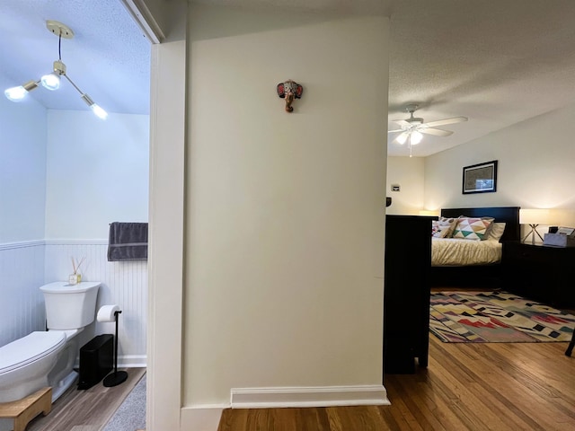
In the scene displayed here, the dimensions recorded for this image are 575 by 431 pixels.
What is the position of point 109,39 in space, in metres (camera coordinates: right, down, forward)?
(-1.08, -1.06, 1.43)

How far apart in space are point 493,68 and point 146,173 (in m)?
3.30

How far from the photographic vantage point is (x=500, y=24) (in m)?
1.54

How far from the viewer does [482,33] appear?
1625 millimetres

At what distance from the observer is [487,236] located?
3652 mm

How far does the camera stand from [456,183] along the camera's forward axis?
4.80 meters

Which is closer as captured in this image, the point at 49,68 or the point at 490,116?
the point at 49,68

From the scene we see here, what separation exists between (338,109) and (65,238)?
2628 mm

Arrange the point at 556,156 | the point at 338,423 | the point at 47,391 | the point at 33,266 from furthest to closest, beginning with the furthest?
1. the point at 556,156
2. the point at 33,266
3. the point at 47,391
4. the point at 338,423

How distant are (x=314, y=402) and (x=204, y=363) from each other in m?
0.64

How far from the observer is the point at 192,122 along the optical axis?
4.20 feet

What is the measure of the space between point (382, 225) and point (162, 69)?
1.45 meters

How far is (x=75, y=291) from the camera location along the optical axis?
6.57ft

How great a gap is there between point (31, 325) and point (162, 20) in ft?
8.73

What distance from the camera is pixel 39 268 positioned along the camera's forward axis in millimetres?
2125

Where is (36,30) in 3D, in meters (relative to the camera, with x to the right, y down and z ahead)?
(-1.48, -1.09, 1.39)

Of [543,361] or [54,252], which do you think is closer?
[543,361]

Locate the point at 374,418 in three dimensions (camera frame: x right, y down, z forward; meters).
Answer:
(0.44, 1.04, 1.21)

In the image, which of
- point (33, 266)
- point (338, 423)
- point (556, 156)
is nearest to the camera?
point (338, 423)

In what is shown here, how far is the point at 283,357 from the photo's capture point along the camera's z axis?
1.31 m

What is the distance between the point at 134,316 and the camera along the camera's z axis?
2.22 meters

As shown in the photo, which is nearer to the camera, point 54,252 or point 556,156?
point 54,252

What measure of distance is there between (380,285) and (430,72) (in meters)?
2.07
